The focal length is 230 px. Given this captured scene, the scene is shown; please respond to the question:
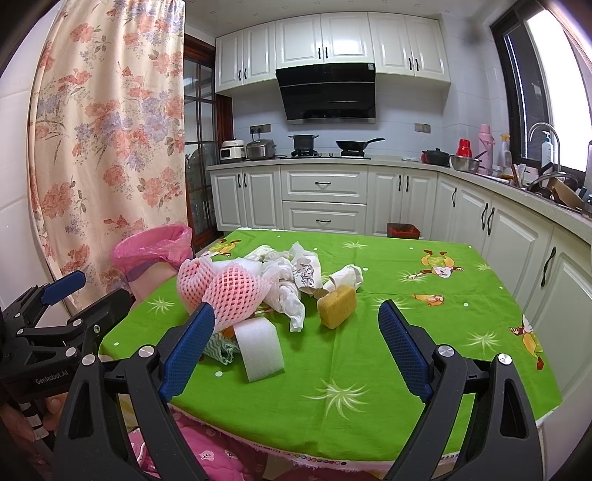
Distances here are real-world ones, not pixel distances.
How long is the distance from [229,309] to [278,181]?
69.23 inches

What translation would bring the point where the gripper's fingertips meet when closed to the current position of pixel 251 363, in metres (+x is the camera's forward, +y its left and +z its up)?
(0.129, 0.060, -0.115)

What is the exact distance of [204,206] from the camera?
90.98 inches

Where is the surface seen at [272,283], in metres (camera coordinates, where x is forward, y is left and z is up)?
(0.364, 0.040, -0.064)

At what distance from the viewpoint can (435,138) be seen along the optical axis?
182.9 centimetres

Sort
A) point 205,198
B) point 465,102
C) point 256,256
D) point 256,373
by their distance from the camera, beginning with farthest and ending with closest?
1. point 205,198
2. point 465,102
3. point 256,256
4. point 256,373

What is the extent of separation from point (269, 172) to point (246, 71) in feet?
3.757

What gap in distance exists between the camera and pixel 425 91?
5.405ft

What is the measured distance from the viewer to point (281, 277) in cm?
38.4

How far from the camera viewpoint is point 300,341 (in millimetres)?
320

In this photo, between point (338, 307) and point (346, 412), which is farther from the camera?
point (338, 307)

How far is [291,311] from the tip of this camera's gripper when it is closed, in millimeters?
210

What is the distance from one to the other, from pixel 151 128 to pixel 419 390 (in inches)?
37.99

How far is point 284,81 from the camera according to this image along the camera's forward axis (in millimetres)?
1758

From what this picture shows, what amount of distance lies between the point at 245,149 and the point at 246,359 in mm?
2288

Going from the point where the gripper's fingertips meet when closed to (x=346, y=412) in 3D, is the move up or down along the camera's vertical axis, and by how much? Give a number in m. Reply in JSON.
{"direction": "down", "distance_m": 0.158}

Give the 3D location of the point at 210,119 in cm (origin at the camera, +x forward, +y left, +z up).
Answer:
(218.9, 99.4, 143.2)

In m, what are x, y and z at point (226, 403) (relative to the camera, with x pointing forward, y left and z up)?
(0.222, 0.088, -0.195)

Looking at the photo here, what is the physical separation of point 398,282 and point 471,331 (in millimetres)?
194

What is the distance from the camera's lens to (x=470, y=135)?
4.362 feet

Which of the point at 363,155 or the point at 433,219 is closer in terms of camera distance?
the point at 433,219

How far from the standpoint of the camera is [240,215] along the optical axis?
2.178 meters

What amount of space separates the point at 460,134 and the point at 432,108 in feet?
1.882

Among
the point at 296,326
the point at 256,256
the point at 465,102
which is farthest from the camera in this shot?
the point at 465,102

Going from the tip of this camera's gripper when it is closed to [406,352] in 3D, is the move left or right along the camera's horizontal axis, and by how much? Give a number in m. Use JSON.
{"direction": "right", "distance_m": 0.046}

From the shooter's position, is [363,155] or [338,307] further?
[363,155]

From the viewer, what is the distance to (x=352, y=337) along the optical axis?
1.042 feet
